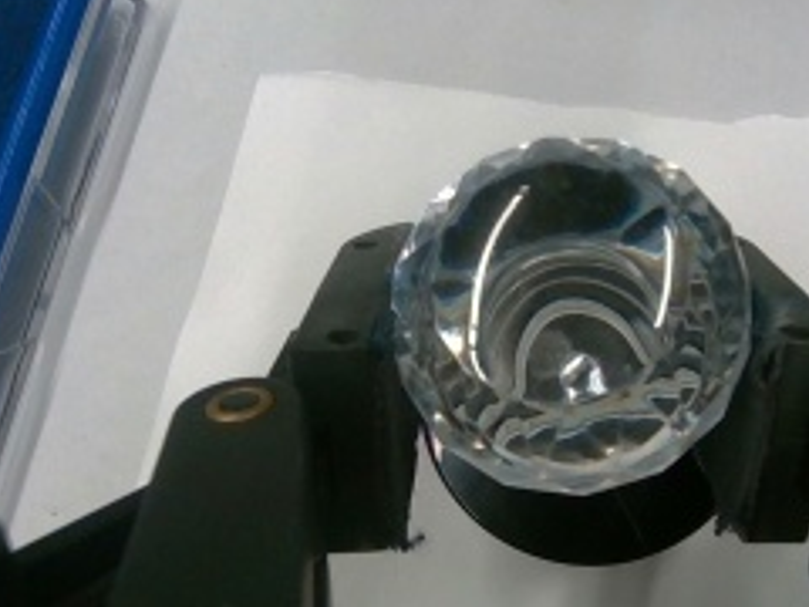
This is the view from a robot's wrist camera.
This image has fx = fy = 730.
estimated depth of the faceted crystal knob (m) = 0.098
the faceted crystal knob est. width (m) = 0.045
